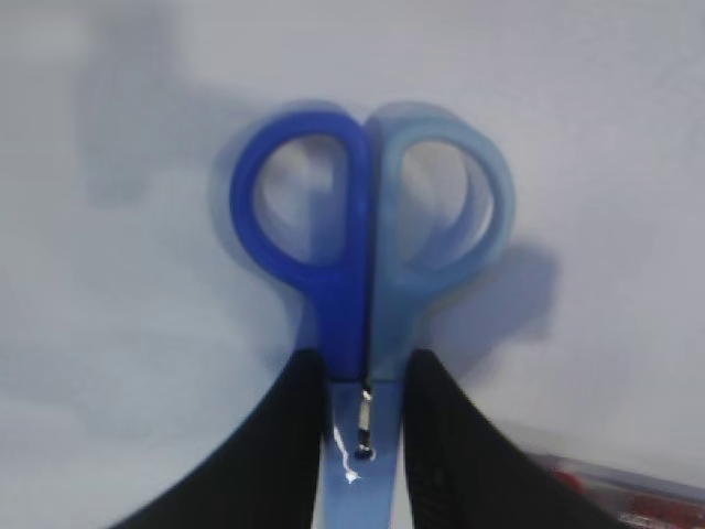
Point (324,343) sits 4 inches from the camera.
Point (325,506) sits 5 inches from the camera.
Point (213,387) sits 4 inches from the camera.
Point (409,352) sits 4 inches from the camera.
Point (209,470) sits 3 inches from the camera.
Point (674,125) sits 4 inches from the camera.
